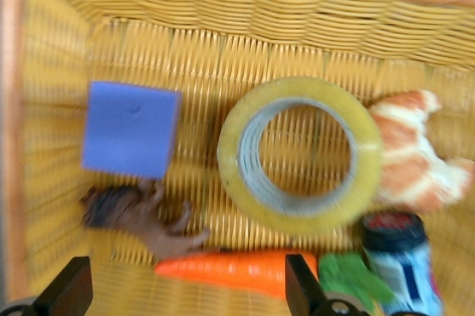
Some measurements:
1. where's the spot at <414, 158> from the tool tip, lateral vertical and depth
(in centimetres)
17cm to the right / 4cm up / 9cm forward
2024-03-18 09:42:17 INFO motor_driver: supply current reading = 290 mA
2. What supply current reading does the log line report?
290 mA
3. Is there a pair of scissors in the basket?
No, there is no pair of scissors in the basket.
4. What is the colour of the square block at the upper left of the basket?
The square block is blue.
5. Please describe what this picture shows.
The picture shows a woven basket seen from above, containing a roll of tape, a blue block, a toy carrot with a green top, a brown animal figure, an orange and white item and a small jar with a dark lid, with dark gripper fingers at the lower edge.
